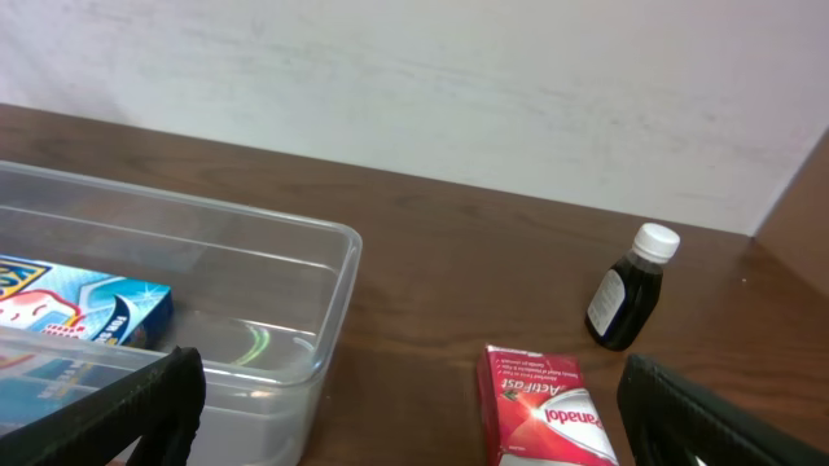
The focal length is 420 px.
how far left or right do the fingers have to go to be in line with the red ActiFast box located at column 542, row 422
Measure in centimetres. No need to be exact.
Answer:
Right 8 centimetres.
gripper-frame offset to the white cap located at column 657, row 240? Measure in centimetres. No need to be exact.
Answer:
Right 19 centimetres, down 7 centimetres, forward 22 centimetres.
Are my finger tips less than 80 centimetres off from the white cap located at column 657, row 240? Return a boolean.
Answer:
True
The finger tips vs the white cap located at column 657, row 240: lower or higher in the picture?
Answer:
Lower.
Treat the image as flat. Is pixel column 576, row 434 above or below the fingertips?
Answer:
Below.
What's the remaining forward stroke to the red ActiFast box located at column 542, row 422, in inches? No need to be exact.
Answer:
4 inches.
